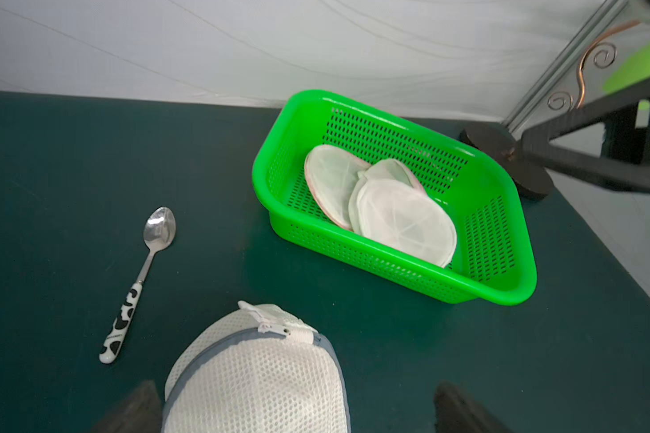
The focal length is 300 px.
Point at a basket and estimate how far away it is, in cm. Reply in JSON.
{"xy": [465, 181], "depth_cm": 51.0}
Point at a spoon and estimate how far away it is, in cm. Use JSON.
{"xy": [160, 228], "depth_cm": 37.2}
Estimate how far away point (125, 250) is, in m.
0.36
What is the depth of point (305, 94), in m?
0.46
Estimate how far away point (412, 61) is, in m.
0.61
